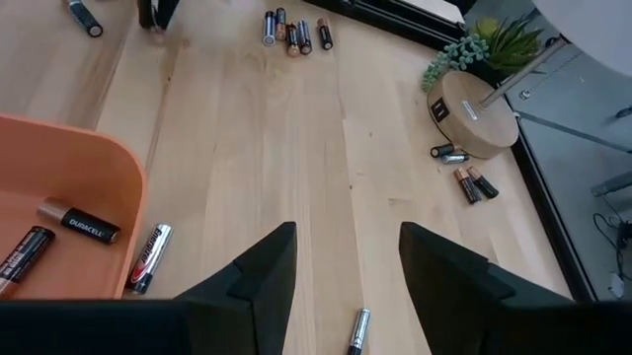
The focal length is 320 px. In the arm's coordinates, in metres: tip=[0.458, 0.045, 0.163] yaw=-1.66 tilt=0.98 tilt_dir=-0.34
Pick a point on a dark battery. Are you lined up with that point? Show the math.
Dark battery: pixel (34, 245)
Going straight down, the gripper lands at: (255, 316)
Error right in the picture ≈ -0.147 m
Error up in the picture ≈ 0.030 m
Picture right, in the arm's axes = (cos(yaw), sin(yaw)) = (cos(-1.66), sin(-1.66)) = (-0.089, -0.996)
Picture up, in the arm's axes = (-sin(yaw), cos(yaw)) = (0.996, -0.089)
Move = error right · picture right + error up · picture up = -0.147 · (-0.089, -0.996) + 0.030 · (0.996, -0.089) = (0.043, 0.144) m
Target = tip + move = (0.458, 0.045) + (0.043, 0.144) = (0.501, 0.189) m
Distance to move = √(0.043² + 0.144²) = 0.150 m
Lined up (within 0.02 m)? 0.150 ≥ 0.02, so no
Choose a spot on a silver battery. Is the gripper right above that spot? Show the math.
Silver battery: pixel (269, 21)
Going straight down, the gripper lands at: (255, 316)
Error right in the picture ≈ -0.026 m, ignoring height (the point only appears right of the landing spot because of the viewpoint)
Error up in the picture ≈ 0.332 m
Picture right, in the arm's axes = (cos(yaw), sin(yaw)) = (cos(-1.66), sin(-1.66)) = (-0.089, -0.996)
Picture up, in the arm's axes = (-sin(yaw), cos(yaw)) = (0.996, -0.089)
Move = error right · picture right + error up · picture up = -0.026 · (-0.089, -0.996) + 0.332 · (0.996, -0.089) = (0.333, -0.004) m
Target = tip + move = (0.458, 0.045) + (0.333, -0.004) = (0.791, 0.041) m
Distance to move = √(0.333² + (-0.004)²) = 0.333 m
Lined up (within 0.02 m)? 0.333 ≥ 0.02, so no
